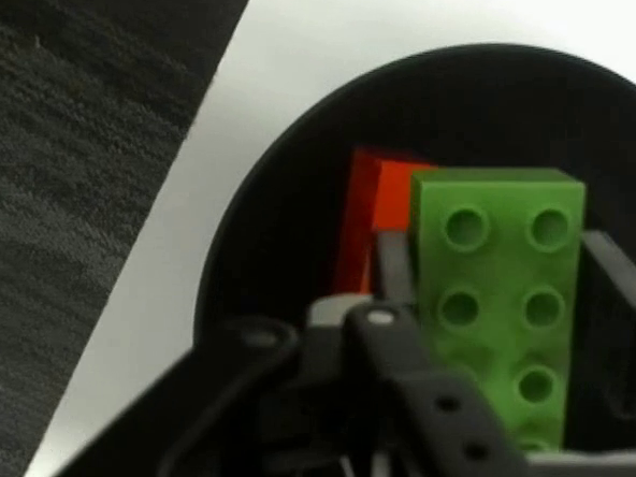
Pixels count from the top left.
Which one is more in the foreground, the green Lego brick near x=500, y=268 or the spot at x=293, y=70? Tell me briefly.
It looks like the green Lego brick near x=500, y=268 is nearer.
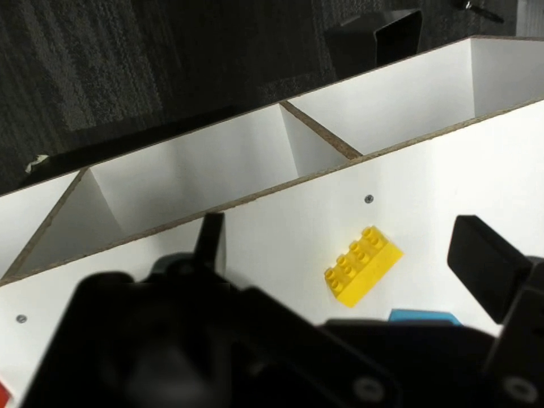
Which one is more in the foreground, the yellow brick near x=366, y=270 or the spot at x=25, y=155? Tell me briefly.
It looks like the yellow brick near x=366, y=270 is nearer.
